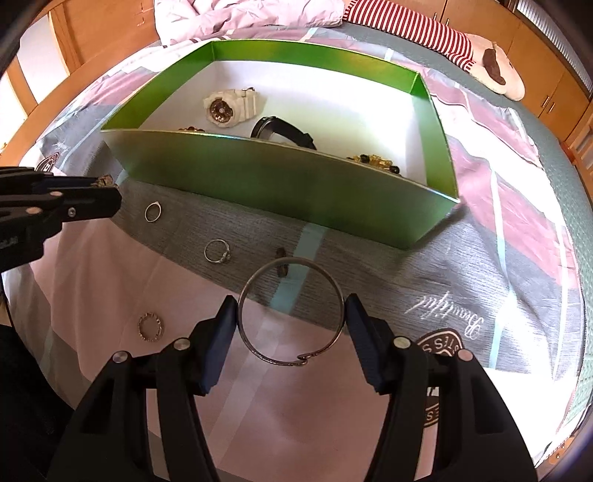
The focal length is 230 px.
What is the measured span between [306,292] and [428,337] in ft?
0.33

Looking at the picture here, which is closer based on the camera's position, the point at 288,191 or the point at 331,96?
the point at 288,191

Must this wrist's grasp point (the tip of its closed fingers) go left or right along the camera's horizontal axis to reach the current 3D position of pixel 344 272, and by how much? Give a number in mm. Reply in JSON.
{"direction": "right", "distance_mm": 35}

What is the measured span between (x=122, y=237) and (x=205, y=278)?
0.314 feet

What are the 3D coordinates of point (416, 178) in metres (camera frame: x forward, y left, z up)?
(0.177, -0.110, 0.056)

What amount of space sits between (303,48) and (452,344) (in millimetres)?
343

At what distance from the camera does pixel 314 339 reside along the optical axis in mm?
142

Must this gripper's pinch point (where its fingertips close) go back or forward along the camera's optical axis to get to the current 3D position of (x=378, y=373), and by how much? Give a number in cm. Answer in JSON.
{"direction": "back", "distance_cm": 6.3}

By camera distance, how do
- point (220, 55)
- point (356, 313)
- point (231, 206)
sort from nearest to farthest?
point (356, 313) → point (231, 206) → point (220, 55)

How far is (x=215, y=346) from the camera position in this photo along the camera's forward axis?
0.266 ft

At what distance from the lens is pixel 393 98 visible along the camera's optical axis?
0.749 feet

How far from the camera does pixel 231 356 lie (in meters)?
0.13

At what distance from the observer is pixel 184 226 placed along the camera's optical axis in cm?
17.1

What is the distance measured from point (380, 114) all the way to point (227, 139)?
223mm

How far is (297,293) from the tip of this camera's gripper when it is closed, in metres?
0.03

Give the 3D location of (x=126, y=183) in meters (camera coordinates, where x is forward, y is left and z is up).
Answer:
(0.188, 0.174, 0.062)

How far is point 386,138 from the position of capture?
22.4 centimetres

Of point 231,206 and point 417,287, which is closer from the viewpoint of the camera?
point 417,287

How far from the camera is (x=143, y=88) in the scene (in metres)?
0.15

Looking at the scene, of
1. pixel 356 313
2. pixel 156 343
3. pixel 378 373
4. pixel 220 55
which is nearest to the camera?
pixel 378 373

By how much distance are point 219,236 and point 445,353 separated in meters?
0.20

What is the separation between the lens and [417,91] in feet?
0.62

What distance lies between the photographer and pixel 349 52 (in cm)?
19.3

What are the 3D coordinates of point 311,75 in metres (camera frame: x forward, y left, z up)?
(0.235, -0.024, 0.213)

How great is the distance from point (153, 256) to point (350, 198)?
0.504ft

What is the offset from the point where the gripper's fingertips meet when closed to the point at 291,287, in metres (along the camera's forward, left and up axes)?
(0.026, 0.002, 0.005)

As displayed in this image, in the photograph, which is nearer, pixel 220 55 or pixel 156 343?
pixel 156 343
